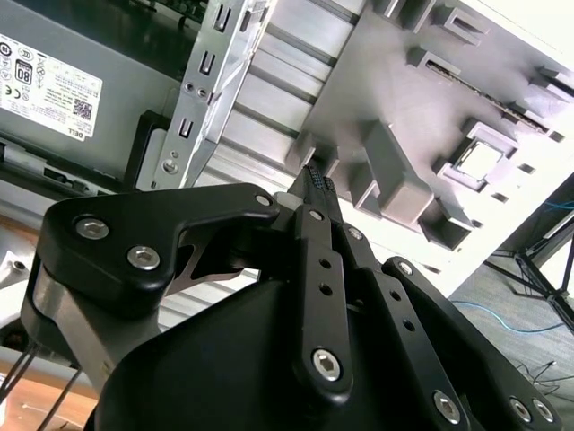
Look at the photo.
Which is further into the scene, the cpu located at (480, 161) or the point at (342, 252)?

The cpu located at (480, 161).

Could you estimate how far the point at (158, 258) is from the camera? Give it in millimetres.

Approximately 75 millimeters.

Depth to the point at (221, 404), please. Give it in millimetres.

Approximately 56 millimeters.

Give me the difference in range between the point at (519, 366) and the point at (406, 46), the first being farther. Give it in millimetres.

Approximately 1549 millimeters.

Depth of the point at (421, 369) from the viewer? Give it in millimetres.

Approximately 72 millimeters.

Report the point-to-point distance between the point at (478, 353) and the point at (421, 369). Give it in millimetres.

Approximately 29 millimeters.

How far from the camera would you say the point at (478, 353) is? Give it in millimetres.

Approximately 90 millimeters.

